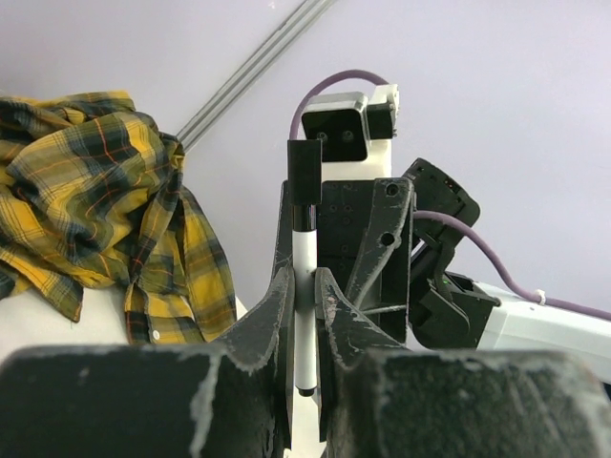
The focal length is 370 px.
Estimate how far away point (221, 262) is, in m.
0.609
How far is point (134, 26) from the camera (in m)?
0.603
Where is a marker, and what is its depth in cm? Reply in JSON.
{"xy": [304, 152], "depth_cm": 13.3}
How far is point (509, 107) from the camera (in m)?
0.696
